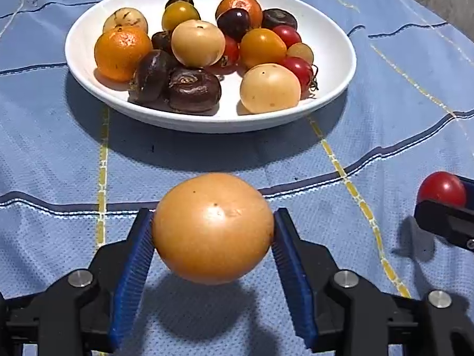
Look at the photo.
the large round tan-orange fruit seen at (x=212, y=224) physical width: 4.2 cm.
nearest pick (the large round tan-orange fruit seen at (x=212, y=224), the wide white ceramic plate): The large round tan-orange fruit.
